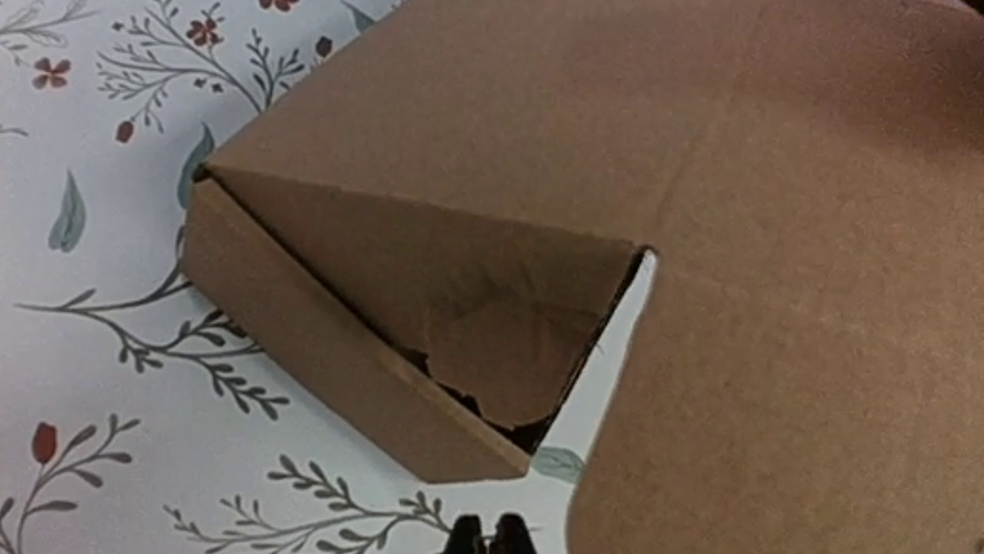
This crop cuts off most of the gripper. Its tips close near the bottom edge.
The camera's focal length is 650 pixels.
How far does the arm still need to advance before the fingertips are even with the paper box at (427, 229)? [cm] The fingertips would draw level with the paper box at (427, 229) after a forward move of 3.2 cm.
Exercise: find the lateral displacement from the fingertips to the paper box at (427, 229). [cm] The left/right gap between the gripper fingers and the paper box at (427, 229) measures 1.0 cm left.
